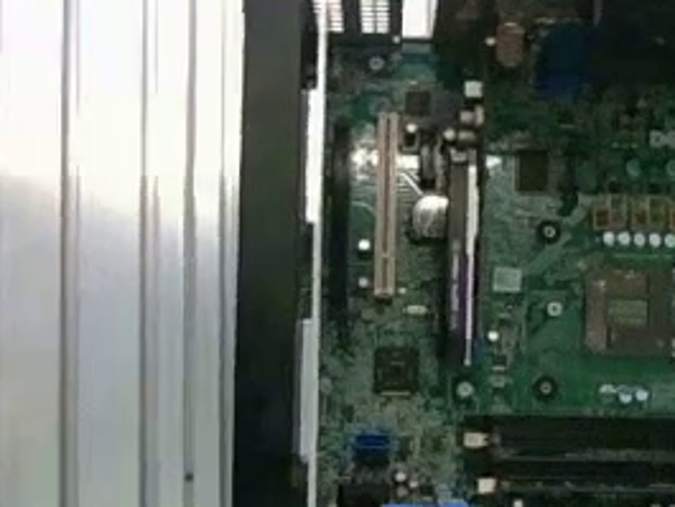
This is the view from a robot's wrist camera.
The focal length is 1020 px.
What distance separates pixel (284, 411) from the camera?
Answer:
32.1 cm
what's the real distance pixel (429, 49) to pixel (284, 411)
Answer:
23.9 cm
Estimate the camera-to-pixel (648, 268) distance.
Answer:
47.7 cm
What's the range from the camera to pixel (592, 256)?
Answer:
48.0 cm
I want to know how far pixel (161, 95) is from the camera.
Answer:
52.4 cm
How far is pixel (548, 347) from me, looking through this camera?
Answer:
47.4 cm
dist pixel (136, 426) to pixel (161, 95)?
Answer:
16.5 cm
